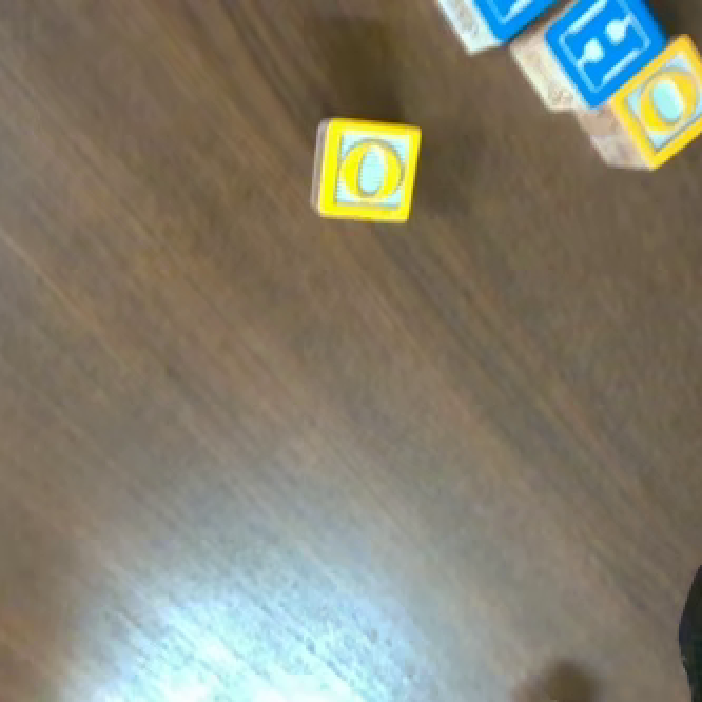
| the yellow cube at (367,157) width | 0.032 m |
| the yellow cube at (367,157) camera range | 0.219 m |
